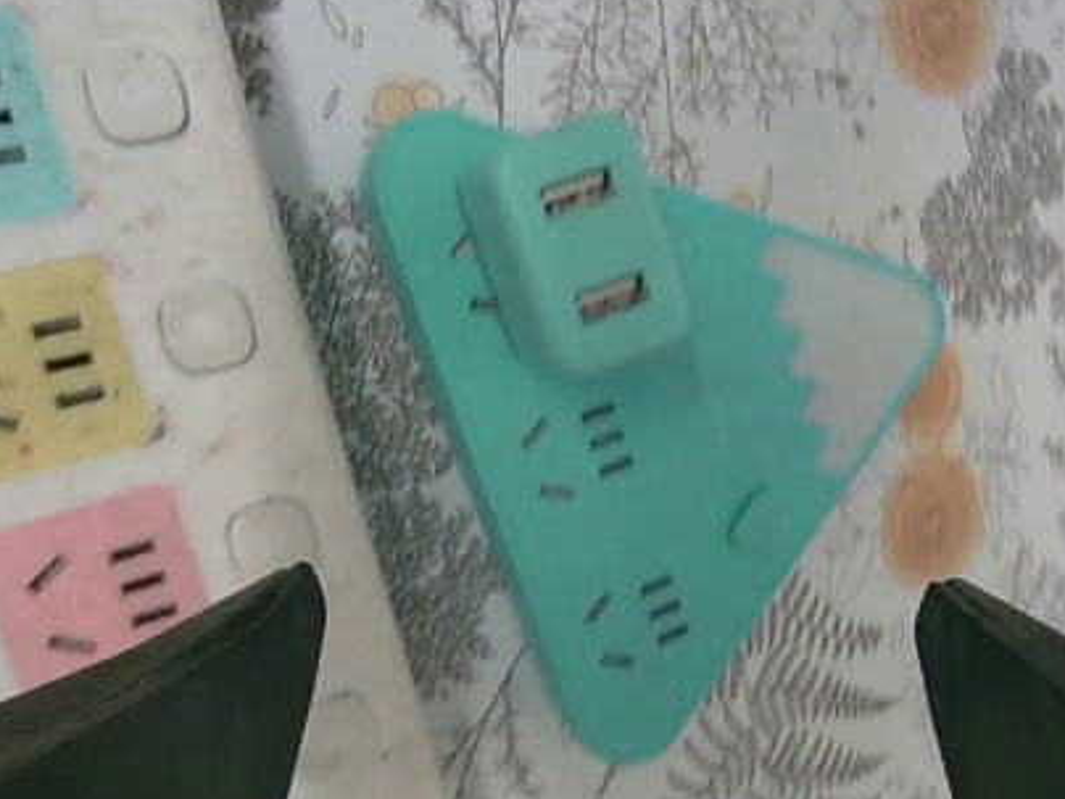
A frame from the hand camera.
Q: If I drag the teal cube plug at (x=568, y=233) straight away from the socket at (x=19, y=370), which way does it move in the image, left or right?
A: right
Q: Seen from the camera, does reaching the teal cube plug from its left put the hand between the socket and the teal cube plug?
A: yes
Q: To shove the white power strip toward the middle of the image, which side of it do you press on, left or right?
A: left
